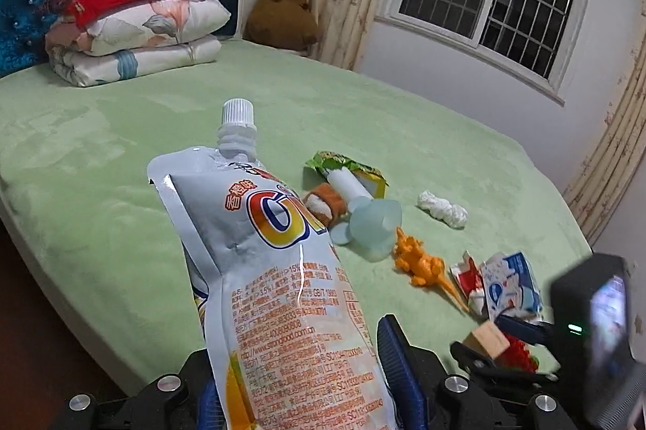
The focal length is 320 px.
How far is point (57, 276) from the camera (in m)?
0.28
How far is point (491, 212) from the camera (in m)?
0.56
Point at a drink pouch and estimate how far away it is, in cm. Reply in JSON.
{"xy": [292, 324], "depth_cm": 8.3}
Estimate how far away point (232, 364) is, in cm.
8.1
